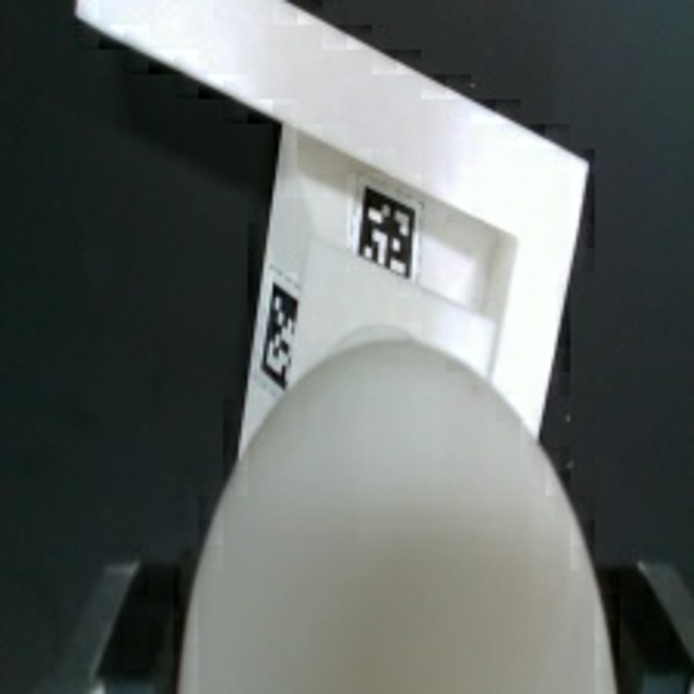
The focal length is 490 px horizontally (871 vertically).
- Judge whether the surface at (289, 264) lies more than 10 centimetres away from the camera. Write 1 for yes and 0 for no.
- 1
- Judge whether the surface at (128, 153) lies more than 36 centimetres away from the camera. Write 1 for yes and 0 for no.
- 0
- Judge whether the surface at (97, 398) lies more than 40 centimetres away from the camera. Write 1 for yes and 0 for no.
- 0
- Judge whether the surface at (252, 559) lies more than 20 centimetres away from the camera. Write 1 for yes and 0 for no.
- 0
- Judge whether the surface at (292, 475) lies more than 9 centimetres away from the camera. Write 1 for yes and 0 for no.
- 0
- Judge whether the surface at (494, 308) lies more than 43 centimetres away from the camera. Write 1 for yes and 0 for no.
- 0
